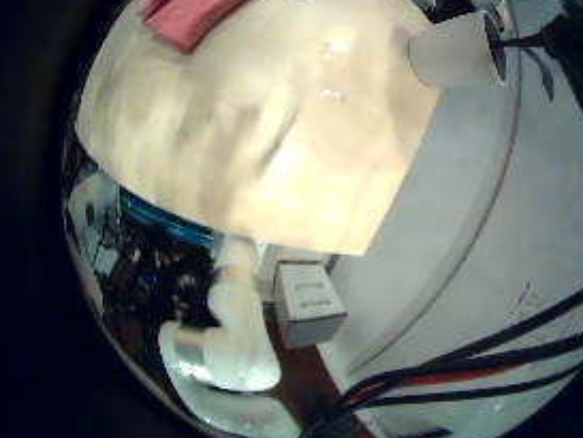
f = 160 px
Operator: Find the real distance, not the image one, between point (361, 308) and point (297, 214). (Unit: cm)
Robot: 97.4 cm
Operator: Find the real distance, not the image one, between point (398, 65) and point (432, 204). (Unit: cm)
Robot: 67.7 cm
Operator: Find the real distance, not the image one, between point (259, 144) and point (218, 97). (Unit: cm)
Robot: 11.5 cm
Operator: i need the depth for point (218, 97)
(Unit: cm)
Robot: 23.2 cm
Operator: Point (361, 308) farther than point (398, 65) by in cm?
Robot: 78.0 cm
